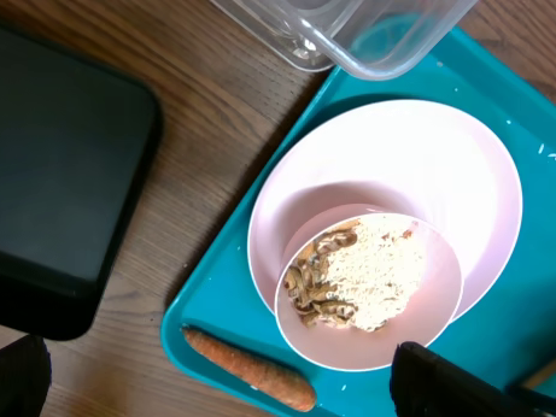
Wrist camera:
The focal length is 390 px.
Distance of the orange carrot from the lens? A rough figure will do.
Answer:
Around 315 millimeters
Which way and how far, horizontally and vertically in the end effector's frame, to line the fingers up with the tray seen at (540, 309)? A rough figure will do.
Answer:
Right by 264 millimeters, then down by 136 millimeters
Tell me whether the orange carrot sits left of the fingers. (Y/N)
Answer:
N
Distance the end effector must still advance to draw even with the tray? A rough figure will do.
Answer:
Around 185 millimeters
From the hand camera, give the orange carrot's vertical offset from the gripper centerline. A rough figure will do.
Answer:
Down by 183 millimeters
